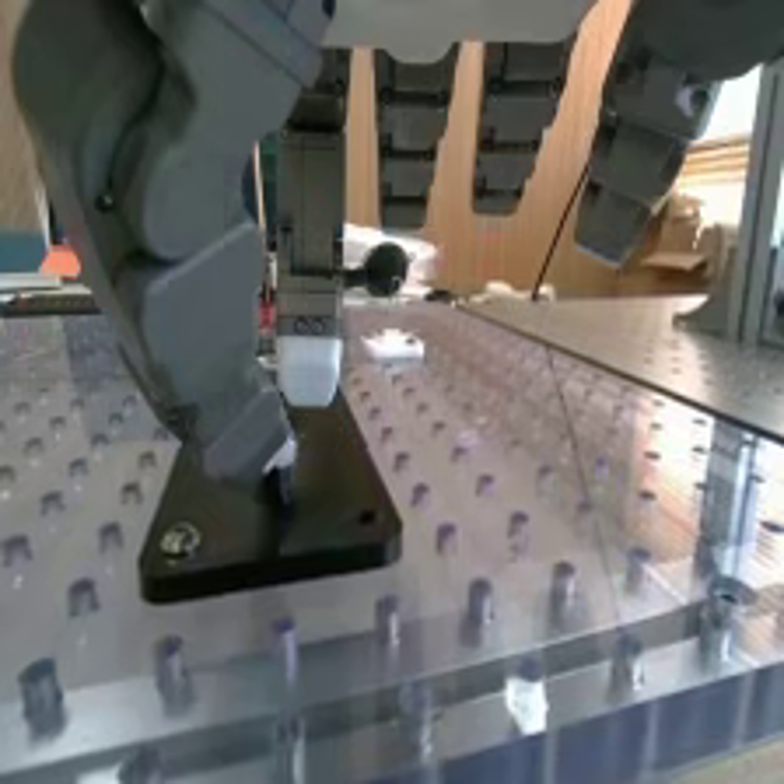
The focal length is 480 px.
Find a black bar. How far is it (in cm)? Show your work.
Position in the image: (334, 547)
Endpoints: (142, 558), (376, 473)
Size in pixels = √((376 − 142)² + (558 − 473)²) = 249 px
Real size ≈ 7.0 cm
Depth = focal length × real size ÷ size in pixels = 480 × 7.0 ÷ 249 = 13.5 cm
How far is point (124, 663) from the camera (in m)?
0.102
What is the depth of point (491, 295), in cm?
281.9
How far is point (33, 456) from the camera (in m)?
0.191
